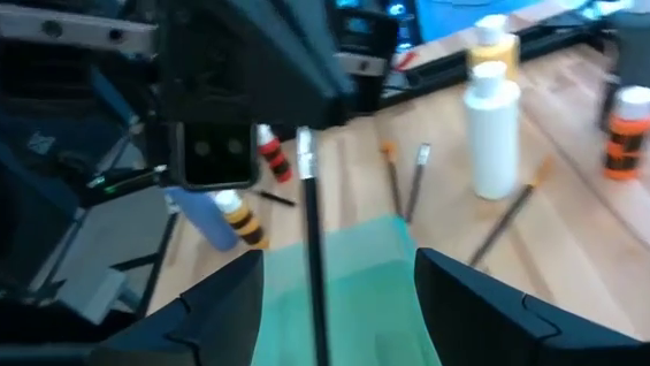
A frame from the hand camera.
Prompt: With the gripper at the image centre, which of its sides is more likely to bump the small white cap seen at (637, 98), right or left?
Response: Right.

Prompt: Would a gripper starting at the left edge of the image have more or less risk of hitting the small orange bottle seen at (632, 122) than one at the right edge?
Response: Less.

